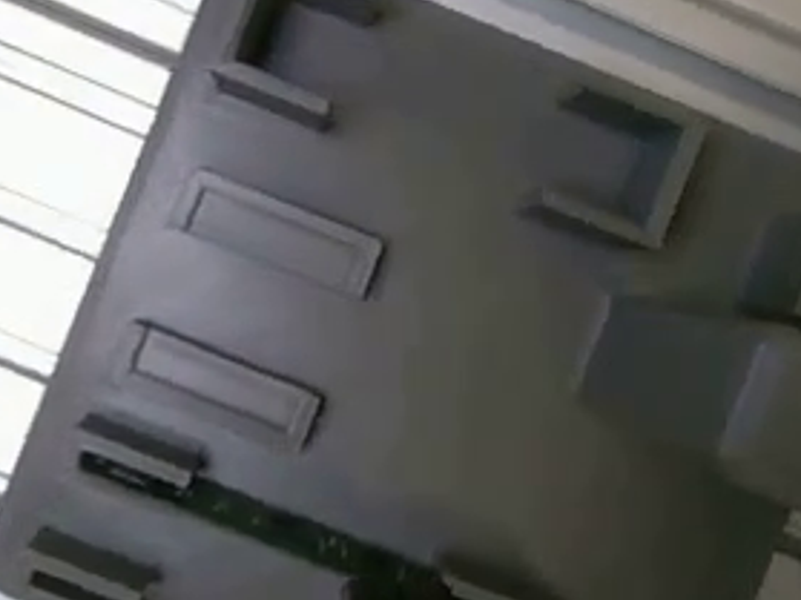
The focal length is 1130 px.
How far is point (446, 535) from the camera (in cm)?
33.1
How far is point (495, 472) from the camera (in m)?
0.33
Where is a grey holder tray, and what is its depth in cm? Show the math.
Pixel: (443, 300)
Edge pixels: (103, 252), (783, 523)
Size in pixels = sqrt((783 - 103)^2 + (523 - 252)^2) = 732 px
True size ≈ 21.7 cm
Distance from the camera = focal length * true size / size in pixels = 1130 * 21.7 / 732 = 33.5 cm
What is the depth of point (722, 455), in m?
0.20
